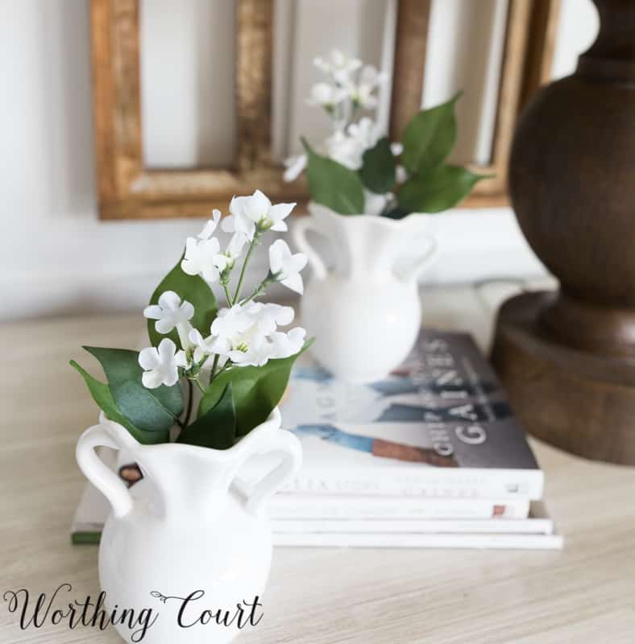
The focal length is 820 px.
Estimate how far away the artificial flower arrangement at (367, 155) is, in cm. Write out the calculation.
Opposite edges: (302, 138), (474, 187)
Real size ≈ 15.2 cm
Size in the image = √((474 − 302)² + (187 − 138)²) = 179 px
Distance from the camera = focal length × real size / size in the image = 820 × 15.2 / 179 = 69.6 cm
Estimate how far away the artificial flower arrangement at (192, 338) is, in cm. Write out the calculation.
Opposite edges: (293, 206), (99, 408)
Real size ≈ 14.5 cm
Size in the image = √((293 − 99)² + (408 − 206)²) = 280 px
Distance from the camera = focal length × real size / size in the image = 820 × 14.5 / 280 = 42.5 cm
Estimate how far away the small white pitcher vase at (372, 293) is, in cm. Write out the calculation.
Opposite edges: (363, 215), (363, 383)
Real size ≈ 13.9 cm
Size in the image = 383 − 215 = 168 px
Distance from the camera = focal length × real size / size in the image = 820 × 13.9 / 168 = 67.8 cm
